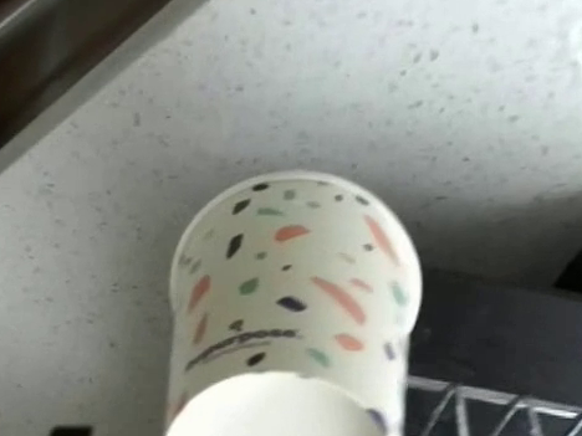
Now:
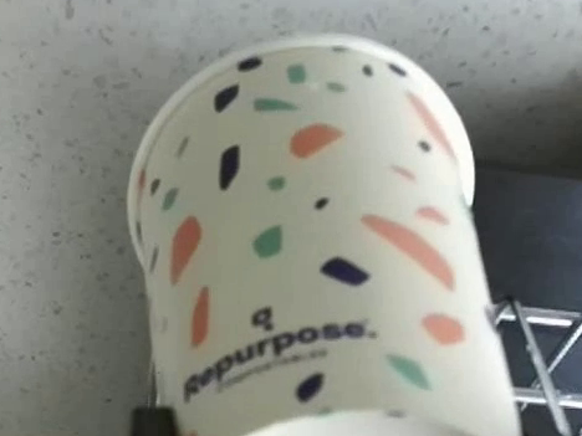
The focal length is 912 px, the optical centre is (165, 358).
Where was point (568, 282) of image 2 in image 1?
[511, 371]
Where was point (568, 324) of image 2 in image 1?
[505, 404]
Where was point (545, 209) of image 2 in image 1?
[496, 310]
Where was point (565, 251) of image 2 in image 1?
[515, 343]
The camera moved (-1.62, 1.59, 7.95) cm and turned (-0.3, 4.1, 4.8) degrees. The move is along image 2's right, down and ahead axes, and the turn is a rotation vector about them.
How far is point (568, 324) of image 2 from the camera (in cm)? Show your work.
Same point in image 1: (505, 404)
Lens distortion: small
Without the rotation = (505, 404) rotated by (0.3, -4.1, -4.8) degrees = (435, 373)
Disparity in x = 435 - 568 = -133 px
Pixels from centre = 435 - 165 = 270 px
Depth = (focal length * move right - pixels from centre * move ahead) / disparity = (912 * (-1.62) - 270 * 7.95) / (-133) = (-1477.44 - 2146.5) / (-133) = -3623.94 / (-133) = 27.2 cm
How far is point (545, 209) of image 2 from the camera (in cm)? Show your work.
Same point in image 1: (496, 310)
Lens distortion: small
Without the rotation = (496, 310) rotated by (0.3, -4.1, -4.8) degrees = (419, 282)
Disparity in x = 419 - 545 = -126 px
Pixels from centre = 419 - 165 = 254 px
Depth = (focal length * move right - pixels from centre * move ahead) / disparity = (912 * (-1.62) - 254 * 7.95) / (-126) = (-1477.44 - 2019.3) / (-126) = -3496.74 / (-126) = 27.8 cm
